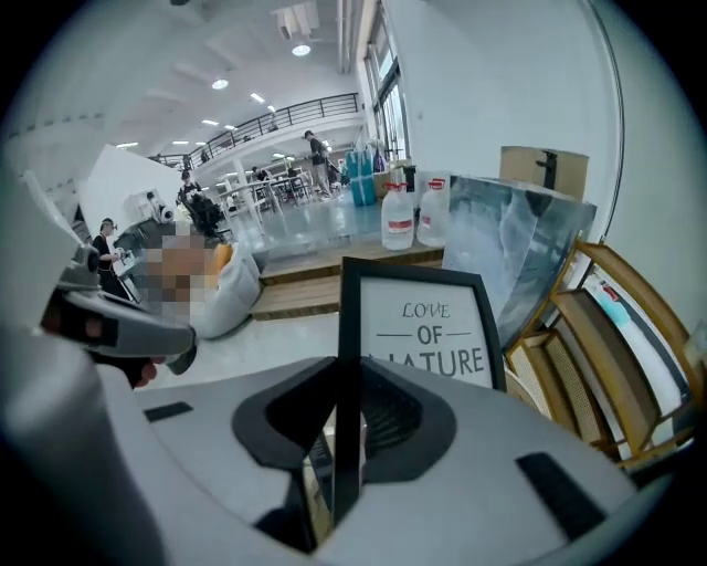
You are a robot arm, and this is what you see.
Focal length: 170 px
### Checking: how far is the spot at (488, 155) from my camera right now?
0.84 m

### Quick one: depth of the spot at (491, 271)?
0.55 m

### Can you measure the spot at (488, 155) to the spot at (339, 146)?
6.32 m

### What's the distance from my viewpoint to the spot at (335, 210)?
2.63 m

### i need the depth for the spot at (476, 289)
0.14 m

